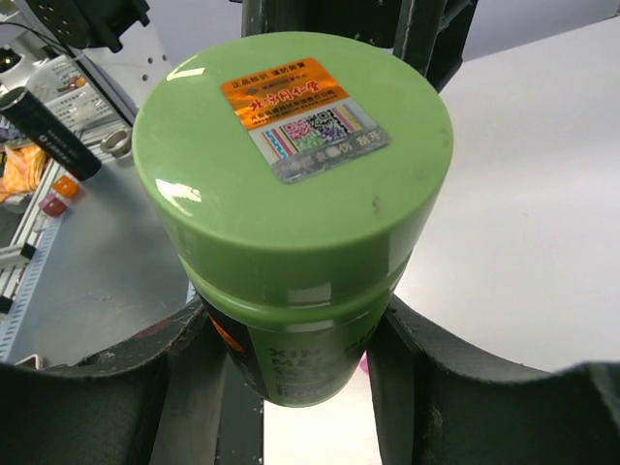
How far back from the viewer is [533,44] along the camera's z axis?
0.698 metres

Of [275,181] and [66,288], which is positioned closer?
[275,181]

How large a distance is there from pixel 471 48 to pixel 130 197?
2.483 feet

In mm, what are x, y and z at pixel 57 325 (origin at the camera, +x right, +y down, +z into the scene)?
(-434, 155, 646)

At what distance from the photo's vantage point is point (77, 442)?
0.172 ft

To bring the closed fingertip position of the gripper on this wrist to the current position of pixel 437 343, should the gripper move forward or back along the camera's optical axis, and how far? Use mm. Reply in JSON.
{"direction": "back", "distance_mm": 64}

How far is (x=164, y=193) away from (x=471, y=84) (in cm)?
74.8

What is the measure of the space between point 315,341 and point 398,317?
0.028 meters

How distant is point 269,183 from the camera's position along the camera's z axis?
0.063 metres

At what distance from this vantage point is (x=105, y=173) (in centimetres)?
86.1

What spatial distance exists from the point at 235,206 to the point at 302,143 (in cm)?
1.7

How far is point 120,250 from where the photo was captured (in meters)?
0.705

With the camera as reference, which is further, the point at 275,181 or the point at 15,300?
the point at 15,300

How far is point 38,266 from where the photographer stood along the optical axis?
2.454 ft

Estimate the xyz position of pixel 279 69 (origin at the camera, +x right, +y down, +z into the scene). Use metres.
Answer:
(-0.006, -0.035, 0.080)

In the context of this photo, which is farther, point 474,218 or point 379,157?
point 474,218

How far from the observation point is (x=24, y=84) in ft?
3.568

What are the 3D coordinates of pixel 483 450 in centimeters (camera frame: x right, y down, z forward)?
(2.6, 3.2, 5.6)

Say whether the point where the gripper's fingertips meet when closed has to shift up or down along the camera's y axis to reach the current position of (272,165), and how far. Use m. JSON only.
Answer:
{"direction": "up", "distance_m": 0.032}

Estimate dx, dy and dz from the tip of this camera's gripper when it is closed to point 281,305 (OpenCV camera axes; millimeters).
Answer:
(-2, -7, -78)

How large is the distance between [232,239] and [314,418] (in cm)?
45.1

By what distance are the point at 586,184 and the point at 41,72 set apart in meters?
1.317

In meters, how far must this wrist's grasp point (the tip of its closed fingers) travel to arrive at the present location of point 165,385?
0.080

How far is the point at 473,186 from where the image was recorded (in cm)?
56.5

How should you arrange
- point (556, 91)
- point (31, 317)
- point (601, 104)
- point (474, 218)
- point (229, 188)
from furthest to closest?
point (31, 317) → point (556, 91) → point (601, 104) → point (474, 218) → point (229, 188)

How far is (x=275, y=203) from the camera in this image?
60mm

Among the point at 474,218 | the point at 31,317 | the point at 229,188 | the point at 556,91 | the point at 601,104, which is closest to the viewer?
the point at 229,188
